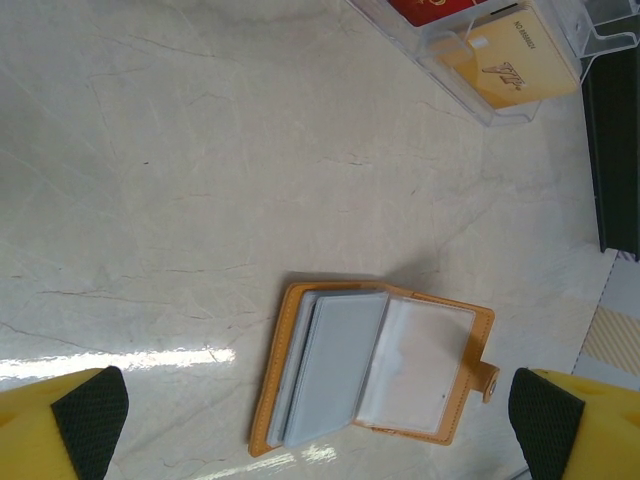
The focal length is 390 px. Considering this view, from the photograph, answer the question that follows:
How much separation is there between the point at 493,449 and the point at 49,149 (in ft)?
1.859

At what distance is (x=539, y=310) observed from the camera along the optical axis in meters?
0.462

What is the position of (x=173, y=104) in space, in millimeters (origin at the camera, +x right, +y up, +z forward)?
(-55, 53, 152)

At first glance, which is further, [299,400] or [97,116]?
[299,400]

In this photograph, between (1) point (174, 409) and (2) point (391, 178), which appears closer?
(1) point (174, 409)

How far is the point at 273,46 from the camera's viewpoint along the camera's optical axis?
17.1 cm

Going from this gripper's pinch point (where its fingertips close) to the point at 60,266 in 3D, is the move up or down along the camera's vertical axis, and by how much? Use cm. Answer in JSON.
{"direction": "up", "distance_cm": 2.6}

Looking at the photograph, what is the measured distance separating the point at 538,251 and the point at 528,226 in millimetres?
50

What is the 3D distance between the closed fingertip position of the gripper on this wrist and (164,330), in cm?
10.7

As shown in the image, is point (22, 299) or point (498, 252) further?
point (498, 252)

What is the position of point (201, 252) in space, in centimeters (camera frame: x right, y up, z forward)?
(-5.1, -0.5, 17.7)

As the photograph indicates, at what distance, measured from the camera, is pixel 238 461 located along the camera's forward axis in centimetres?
22.5

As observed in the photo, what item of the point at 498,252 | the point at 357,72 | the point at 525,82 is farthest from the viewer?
the point at 498,252

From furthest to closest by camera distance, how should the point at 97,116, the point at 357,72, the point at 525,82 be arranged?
the point at 525,82, the point at 357,72, the point at 97,116

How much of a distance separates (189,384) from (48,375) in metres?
0.061

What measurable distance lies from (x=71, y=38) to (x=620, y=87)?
430 mm

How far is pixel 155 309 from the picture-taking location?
0.558 feet

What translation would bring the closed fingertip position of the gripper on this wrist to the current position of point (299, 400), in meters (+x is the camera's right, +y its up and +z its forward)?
(-0.009, -0.054, 0.128)

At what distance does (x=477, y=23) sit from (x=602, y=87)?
0.813ft

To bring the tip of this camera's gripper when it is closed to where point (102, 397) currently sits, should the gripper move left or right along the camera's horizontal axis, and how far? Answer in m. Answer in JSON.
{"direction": "left", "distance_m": 0.046}

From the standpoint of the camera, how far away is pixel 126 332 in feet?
0.542

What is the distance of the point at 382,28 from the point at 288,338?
172 millimetres

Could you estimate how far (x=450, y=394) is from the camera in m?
0.268

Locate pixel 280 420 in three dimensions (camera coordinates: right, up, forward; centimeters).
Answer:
(-1.9, -10.1, 22.1)

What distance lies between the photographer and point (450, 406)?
26.9cm

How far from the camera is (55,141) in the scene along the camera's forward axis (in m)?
0.132

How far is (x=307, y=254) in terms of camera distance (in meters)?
0.216
